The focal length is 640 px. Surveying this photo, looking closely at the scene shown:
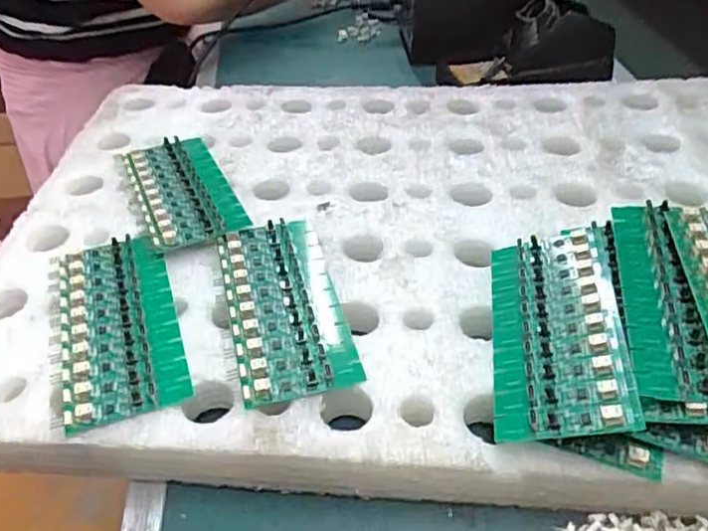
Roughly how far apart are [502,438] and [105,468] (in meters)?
0.19

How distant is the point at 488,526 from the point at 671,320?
0.431 ft

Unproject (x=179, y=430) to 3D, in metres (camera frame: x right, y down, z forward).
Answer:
(-0.085, 0.080, 0.307)

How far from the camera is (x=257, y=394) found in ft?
1.03

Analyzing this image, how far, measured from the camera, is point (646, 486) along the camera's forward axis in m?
0.28

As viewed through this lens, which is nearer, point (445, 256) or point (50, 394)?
point (50, 394)

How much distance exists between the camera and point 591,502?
0.29 meters

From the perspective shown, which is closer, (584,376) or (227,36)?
(584,376)

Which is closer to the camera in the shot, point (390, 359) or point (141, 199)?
point (390, 359)

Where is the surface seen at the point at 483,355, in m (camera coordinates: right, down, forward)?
(0.068, 0.047, 0.334)

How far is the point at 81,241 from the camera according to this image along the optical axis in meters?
0.41

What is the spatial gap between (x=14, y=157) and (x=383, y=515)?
4.196ft

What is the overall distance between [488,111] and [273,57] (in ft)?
1.10

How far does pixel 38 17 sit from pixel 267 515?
0.73 meters

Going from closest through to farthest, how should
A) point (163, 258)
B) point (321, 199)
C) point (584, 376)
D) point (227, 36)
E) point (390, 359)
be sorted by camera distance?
point (584, 376) → point (390, 359) → point (163, 258) → point (321, 199) → point (227, 36)

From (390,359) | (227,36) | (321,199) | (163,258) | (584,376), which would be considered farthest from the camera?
(227,36)

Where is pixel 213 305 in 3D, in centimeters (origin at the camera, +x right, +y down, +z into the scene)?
(-8.1, 2.3, 36.5)

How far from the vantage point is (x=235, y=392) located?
1.043 ft

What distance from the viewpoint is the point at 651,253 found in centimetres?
34.6

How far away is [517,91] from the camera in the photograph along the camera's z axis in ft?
1.78

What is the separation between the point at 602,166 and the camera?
45.6 cm

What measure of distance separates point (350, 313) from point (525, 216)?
0.464 ft

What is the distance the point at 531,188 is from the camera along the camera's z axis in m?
0.44
